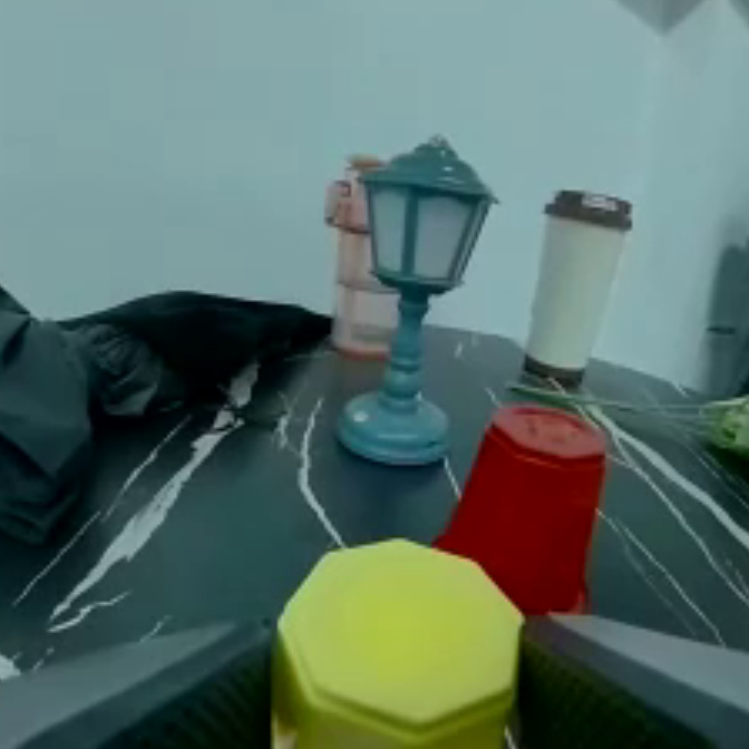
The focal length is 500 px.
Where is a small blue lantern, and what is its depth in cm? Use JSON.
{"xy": [426, 195], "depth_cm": 25.4}
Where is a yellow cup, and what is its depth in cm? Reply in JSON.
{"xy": [396, 647], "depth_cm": 10.0}
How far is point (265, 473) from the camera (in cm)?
27.6
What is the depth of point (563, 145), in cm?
80.6
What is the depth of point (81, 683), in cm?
6.9
